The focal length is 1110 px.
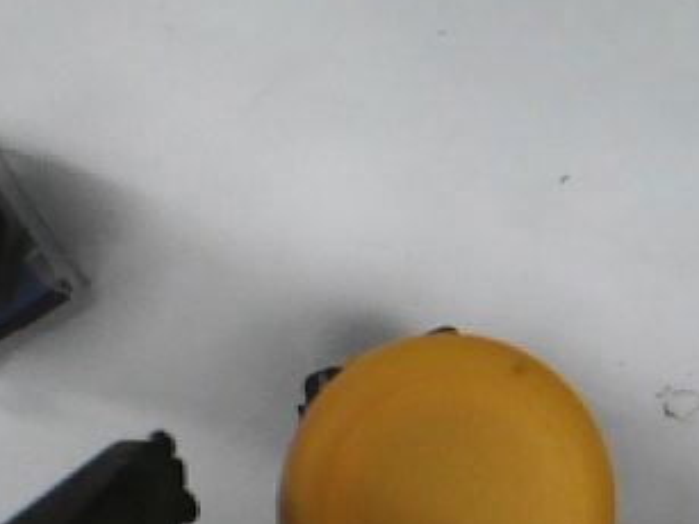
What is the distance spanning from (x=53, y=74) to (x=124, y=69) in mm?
12

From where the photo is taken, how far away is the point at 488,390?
128 mm

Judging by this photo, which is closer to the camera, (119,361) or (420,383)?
(420,383)

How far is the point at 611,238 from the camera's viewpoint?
0.205 m

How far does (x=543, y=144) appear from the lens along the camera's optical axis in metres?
0.208

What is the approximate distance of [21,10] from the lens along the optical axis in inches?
8.30

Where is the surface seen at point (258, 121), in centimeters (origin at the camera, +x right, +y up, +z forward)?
(-1.6, 2.6, 20.8)

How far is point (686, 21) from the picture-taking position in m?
0.212

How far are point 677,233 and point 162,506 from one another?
12.4 cm

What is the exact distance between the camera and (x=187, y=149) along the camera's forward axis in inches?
8.16

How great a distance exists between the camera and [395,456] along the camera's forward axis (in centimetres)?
12.7

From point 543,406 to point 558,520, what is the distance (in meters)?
0.013

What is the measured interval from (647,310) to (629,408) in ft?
0.061

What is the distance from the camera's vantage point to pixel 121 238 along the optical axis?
0.673 feet

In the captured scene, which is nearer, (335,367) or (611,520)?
(611,520)

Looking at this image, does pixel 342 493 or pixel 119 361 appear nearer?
pixel 342 493

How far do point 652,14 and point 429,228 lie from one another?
6.1 centimetres

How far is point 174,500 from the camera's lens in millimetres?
118

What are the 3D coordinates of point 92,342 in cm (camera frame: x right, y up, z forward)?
(-4.4, -1.4, 20.3)

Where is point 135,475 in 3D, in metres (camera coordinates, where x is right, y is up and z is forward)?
(-0.020, -0.020, 0.111)
